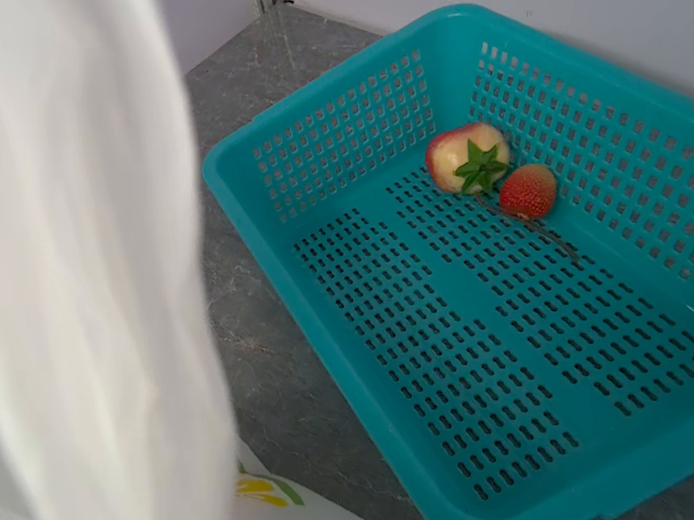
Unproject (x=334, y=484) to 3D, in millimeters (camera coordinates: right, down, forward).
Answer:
(-11, 147, 387)

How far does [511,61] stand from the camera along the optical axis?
484 millimetres

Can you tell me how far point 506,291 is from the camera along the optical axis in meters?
0.459

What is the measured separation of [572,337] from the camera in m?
0.430

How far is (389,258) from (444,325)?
0.242ft

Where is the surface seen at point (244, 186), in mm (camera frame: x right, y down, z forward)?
(-93, -61, 480)

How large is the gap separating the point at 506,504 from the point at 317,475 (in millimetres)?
115

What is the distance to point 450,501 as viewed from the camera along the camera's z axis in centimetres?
27.3

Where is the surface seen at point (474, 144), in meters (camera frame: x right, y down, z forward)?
(0.092, -0.085, 0.485)

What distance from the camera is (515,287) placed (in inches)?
18.07

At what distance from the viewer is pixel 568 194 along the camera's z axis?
0.486 metres

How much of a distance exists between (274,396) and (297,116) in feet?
0.737

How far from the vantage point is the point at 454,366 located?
16.84 inches

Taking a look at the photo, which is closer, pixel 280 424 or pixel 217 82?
pixel 280 424

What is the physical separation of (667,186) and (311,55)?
43.4cm

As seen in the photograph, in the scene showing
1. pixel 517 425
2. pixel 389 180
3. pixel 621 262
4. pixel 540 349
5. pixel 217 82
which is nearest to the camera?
pixel 517 425

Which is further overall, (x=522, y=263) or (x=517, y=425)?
(x=522, y=263)

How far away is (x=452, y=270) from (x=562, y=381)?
0.363ft

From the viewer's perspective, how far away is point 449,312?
0.455 meters

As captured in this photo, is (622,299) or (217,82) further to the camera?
(217,82)

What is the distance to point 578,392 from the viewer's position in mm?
406

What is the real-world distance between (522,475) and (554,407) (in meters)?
0.048

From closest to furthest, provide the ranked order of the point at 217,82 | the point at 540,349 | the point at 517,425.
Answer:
the point at 517,425 < the point at 540,349 < the point at 217,82
